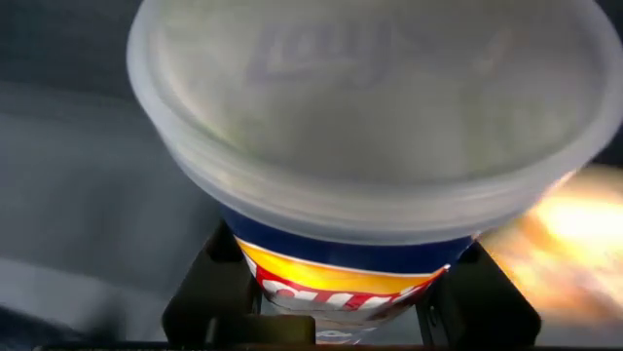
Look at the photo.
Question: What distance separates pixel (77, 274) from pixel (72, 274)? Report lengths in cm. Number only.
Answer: 0.5

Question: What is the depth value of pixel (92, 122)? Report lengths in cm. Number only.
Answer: 32.1

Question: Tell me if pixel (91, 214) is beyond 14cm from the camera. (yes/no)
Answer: Yes

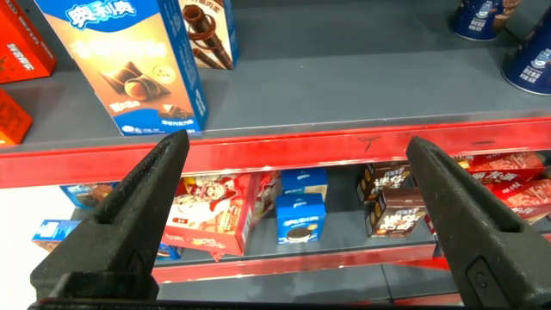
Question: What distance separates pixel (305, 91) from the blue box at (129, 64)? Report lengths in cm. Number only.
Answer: 19.7

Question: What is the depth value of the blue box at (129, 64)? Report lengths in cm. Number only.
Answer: 23.5

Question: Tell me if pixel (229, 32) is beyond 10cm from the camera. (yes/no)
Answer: Yes

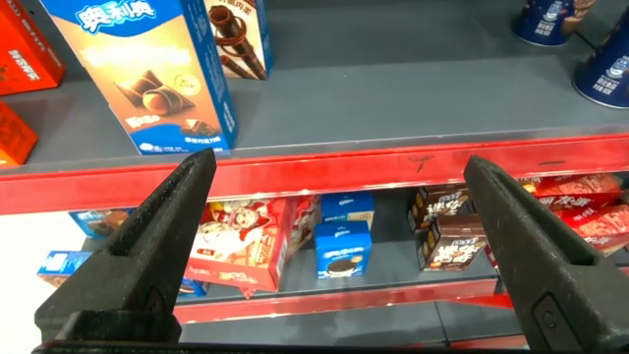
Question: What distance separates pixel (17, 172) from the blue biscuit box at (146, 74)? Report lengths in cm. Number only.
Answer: 18.0

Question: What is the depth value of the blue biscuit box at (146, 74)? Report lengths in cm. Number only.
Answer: 23.5

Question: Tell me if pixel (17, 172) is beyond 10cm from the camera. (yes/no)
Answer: Yes

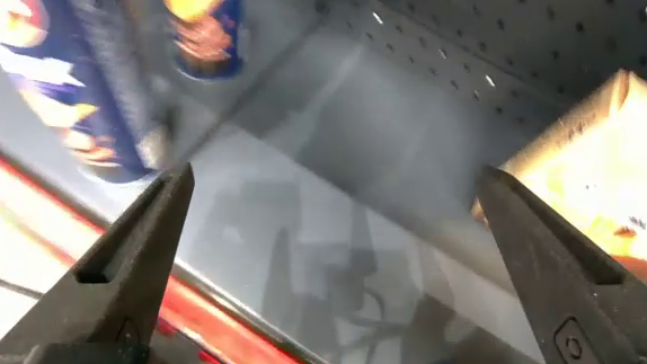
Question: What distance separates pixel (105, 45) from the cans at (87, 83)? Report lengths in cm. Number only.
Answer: 2.4

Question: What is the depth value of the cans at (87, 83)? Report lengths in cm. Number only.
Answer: 18.5

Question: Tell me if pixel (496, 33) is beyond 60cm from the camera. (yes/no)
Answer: No

